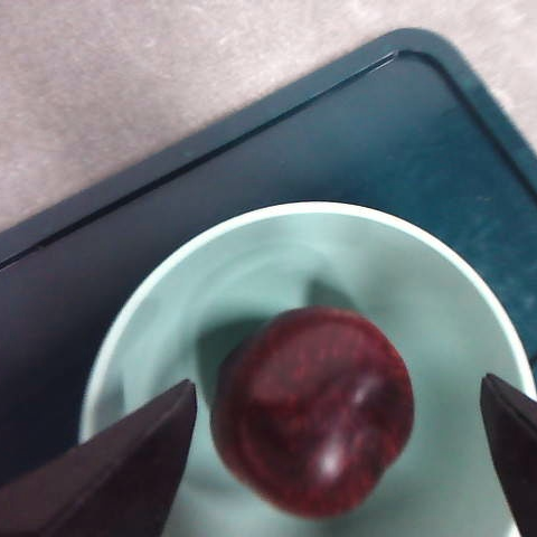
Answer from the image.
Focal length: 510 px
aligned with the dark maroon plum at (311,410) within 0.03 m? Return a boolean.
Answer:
True
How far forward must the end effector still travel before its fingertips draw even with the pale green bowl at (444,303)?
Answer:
Approx. 5 cm.
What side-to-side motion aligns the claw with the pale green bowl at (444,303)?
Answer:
Best guess: 3 cm to the right.
